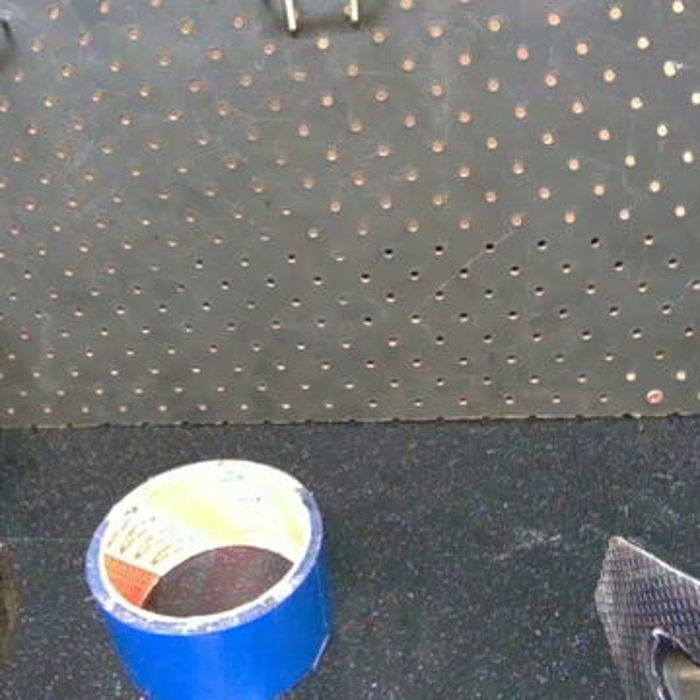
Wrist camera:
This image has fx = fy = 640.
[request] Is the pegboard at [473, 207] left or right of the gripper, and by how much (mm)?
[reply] It comes to 77 millimeters right.
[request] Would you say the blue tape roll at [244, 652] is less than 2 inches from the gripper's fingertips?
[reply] No.
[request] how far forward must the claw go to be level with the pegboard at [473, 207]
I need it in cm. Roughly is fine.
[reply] 24 centimeters or so.
